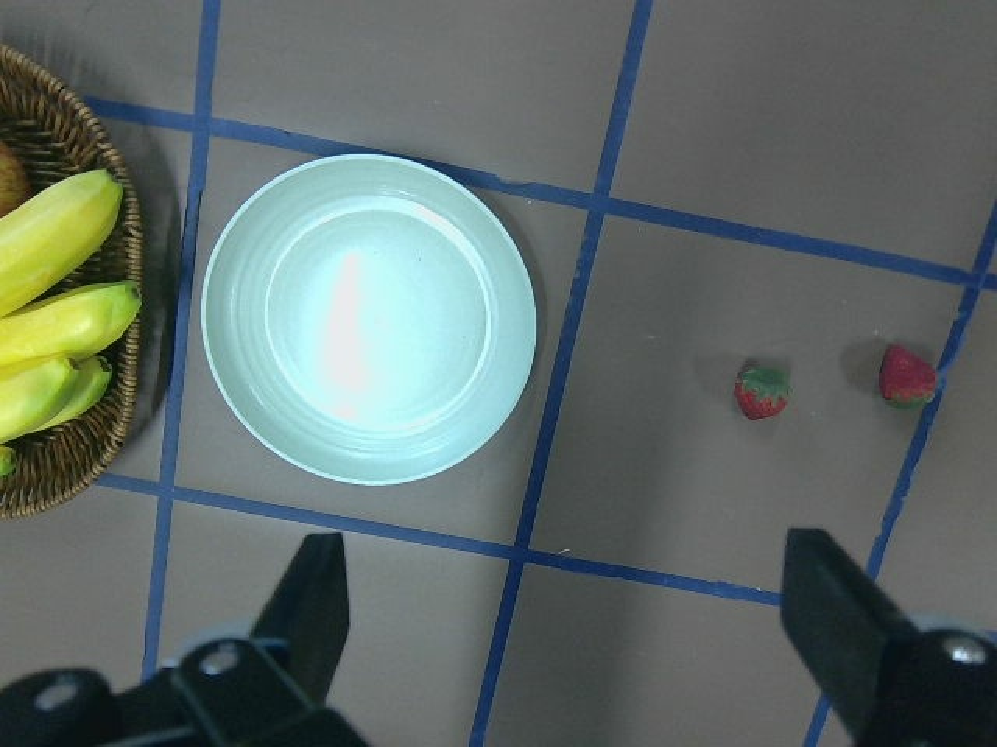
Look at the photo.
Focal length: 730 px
Give me the side offset to the wicker basket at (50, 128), measured from the fingertips.
a) 28 cm to the left b) 28 cm to the right
a
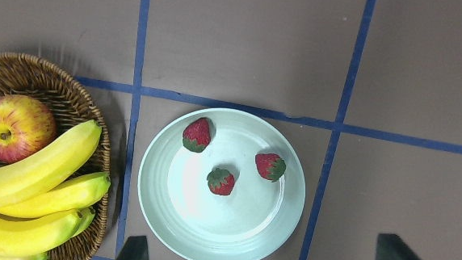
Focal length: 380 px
Give me the side offset to the wicker basket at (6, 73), measured from the fingertips.
a) 28 cm to the left b) 28 cm to the right
a
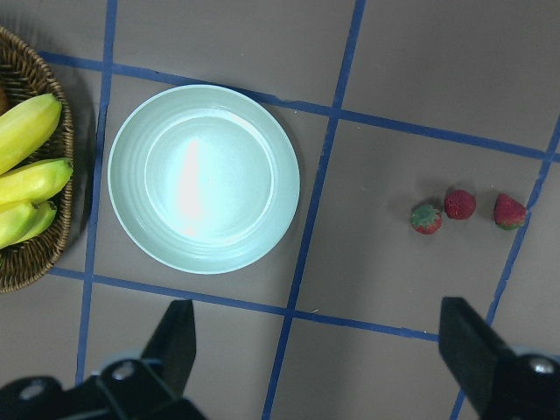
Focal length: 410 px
Give me the side offset to the plate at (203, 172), measured from the fingertips.
a) 11 cm to the right b) 11 cm to the left
b
